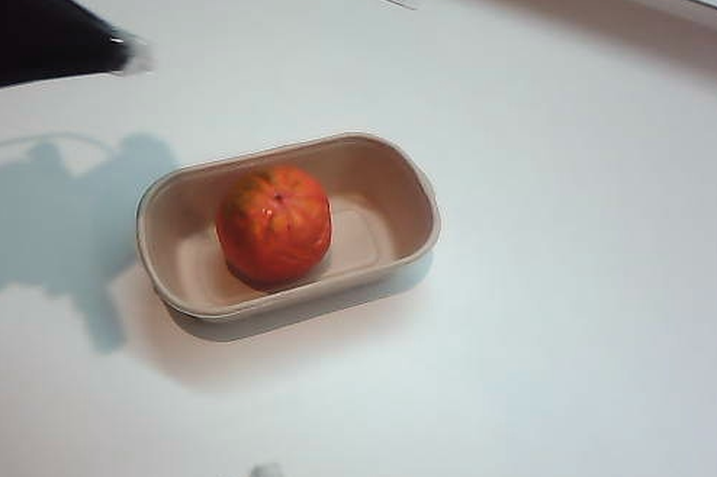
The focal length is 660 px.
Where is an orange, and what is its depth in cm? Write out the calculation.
Location: (272, 224)
Edge pixels: (218, 242), (331, 211)
Apparent size = sqrt((331 - 218)^2 + (242 - 211)^2) = 117 px
True size: about 7.4 cm
Distance from the camera = focal length * true size / apparent size = 660 * 7.4 / 117 = 41.7 cm
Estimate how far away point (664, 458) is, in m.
0.393
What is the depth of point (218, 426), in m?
0.392
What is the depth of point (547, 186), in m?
0.506
